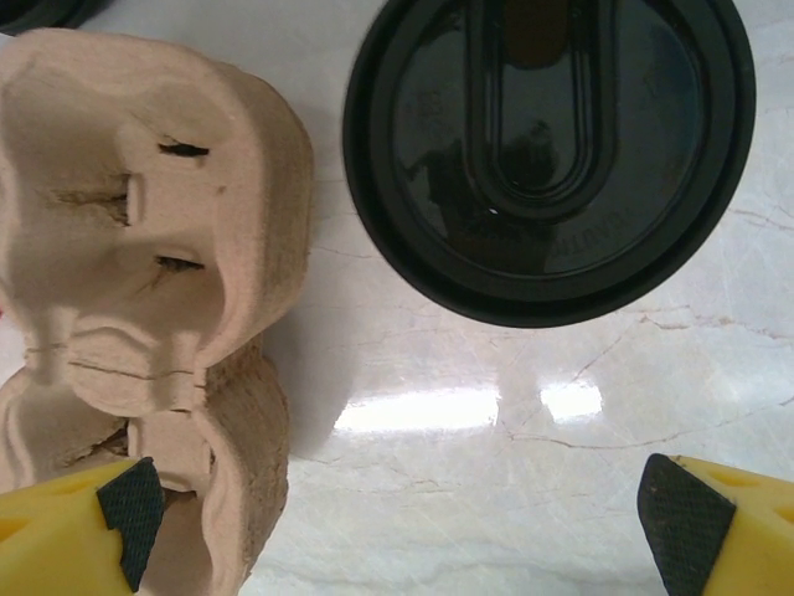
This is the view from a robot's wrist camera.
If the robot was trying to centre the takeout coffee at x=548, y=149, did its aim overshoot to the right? no
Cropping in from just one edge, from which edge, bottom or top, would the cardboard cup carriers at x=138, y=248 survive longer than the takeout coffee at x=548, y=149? top
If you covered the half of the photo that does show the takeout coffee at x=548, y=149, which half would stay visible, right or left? left
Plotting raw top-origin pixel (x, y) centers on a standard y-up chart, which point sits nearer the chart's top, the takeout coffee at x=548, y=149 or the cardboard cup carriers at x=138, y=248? the cardboard cup carriers
